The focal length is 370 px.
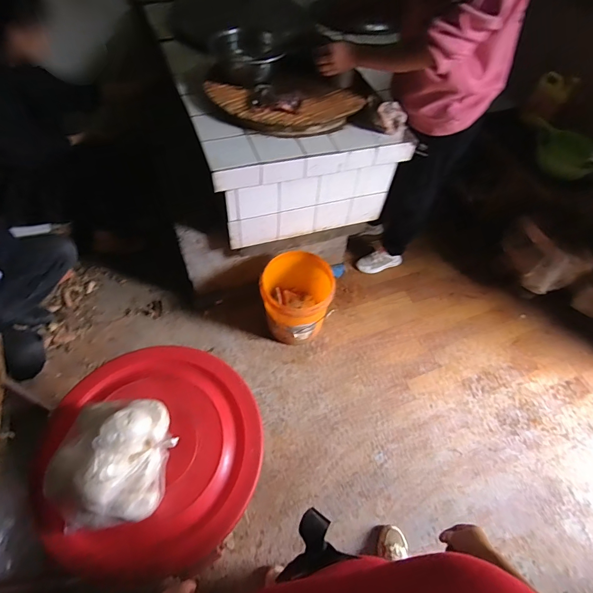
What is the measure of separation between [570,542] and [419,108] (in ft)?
5.224

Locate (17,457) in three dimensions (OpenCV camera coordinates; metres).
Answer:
(-0.668, 0.386, 0.887)

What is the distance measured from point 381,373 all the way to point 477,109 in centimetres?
106.3

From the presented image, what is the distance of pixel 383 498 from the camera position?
134.9cm

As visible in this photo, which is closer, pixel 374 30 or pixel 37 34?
pixel 37 34

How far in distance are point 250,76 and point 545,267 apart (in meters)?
1.469

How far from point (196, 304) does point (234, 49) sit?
3.444 ft

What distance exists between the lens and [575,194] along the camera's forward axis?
1.486 meters

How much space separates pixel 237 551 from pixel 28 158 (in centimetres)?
165.7

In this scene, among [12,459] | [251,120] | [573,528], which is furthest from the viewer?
[573,528]

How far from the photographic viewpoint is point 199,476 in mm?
872

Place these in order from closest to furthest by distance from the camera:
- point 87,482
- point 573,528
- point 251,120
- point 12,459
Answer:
point 87,482
point 12,459
point 251,120
point 573,528

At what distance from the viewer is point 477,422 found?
1.521 m

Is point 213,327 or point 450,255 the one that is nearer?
point 213,327

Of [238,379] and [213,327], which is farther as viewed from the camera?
[213,327]

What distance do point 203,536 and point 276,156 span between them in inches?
40.98

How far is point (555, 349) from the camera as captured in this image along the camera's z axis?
68.35 inches

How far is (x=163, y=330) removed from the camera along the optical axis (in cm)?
167.1

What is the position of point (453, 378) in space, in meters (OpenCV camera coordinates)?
(0.686, 0.358, 1.620)

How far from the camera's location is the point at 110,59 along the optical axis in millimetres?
1571

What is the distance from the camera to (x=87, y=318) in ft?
5.551

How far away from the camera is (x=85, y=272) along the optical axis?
180.0cm

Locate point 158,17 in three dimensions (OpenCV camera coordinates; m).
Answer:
(-0.606, -1.222, 1.625)
